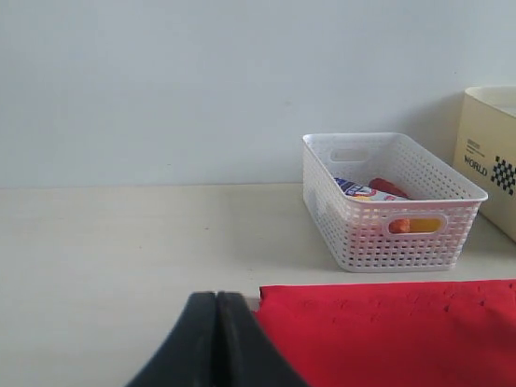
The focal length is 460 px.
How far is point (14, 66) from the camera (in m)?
0.585
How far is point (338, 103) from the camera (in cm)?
63.1
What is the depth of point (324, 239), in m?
0.539
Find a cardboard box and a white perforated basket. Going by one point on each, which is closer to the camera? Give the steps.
Cardboard box: pixel (485, 145), depth ≈ 57.5 cm
White perforated basket: pixel (353, 226), depth ≈ 45.4 cm
Comparison: 45.4 < 57.5
Answer: white perforated basket
